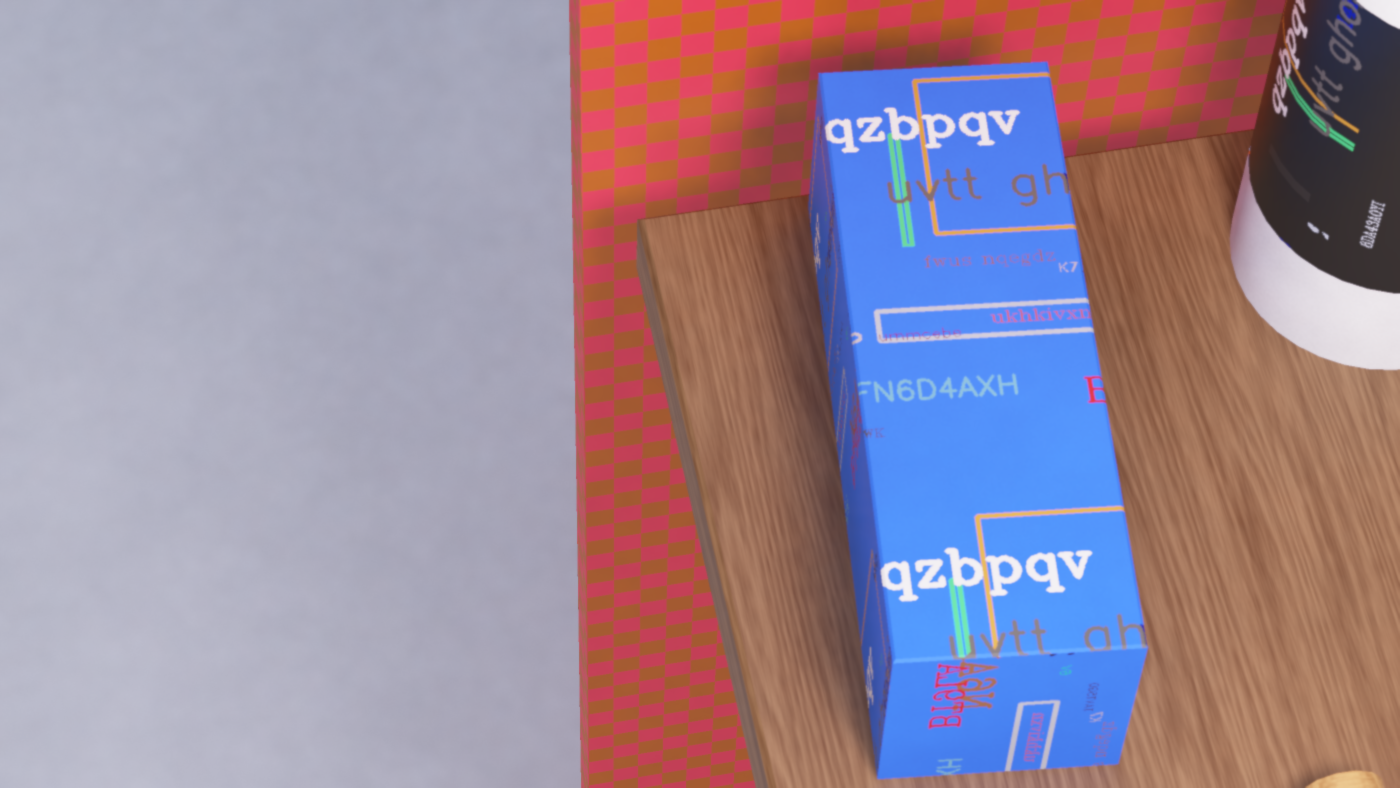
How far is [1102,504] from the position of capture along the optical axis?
986 millimetres

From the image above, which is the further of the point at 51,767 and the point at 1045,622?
the point at 51,767

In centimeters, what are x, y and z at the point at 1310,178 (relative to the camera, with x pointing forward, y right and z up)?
(104.1, 17.7, 6.3)

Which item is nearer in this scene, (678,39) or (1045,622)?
(1045,622)

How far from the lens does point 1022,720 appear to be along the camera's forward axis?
0.991 meters

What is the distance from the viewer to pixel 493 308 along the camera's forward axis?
2089mm

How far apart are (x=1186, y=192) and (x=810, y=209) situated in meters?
0.120

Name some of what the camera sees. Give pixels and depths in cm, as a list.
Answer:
- box (971, 424): 99.9 cm

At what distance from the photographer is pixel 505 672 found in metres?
1.956

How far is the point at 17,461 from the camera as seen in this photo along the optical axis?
2.024 metres

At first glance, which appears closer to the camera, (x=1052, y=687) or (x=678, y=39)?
(x=1052, y=687)

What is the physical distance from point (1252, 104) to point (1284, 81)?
182 millimetres

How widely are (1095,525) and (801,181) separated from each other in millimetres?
254

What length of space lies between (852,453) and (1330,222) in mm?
156

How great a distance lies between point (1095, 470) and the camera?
992mm

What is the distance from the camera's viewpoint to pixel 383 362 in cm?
206.6

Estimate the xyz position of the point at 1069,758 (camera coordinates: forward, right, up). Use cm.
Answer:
(101.3, 10.4, -10.3)

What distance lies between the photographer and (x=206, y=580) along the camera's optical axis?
1.984 meters
